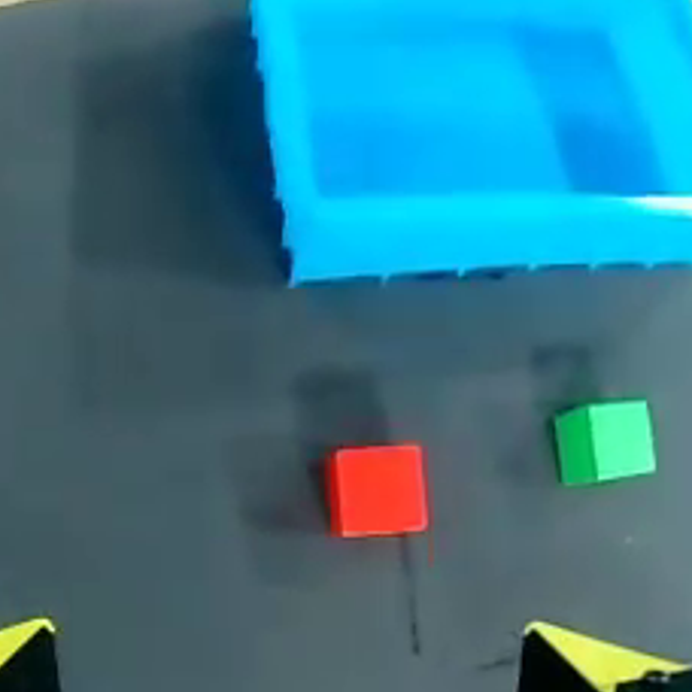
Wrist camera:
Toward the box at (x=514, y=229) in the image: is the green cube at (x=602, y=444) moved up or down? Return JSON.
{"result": "up"}

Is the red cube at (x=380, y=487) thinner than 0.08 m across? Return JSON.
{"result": true}

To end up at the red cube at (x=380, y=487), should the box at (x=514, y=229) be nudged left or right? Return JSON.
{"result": "left"}

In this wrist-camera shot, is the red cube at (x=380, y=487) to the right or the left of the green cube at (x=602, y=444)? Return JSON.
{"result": "left"}

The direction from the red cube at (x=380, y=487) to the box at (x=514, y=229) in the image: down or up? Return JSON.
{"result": "up"}

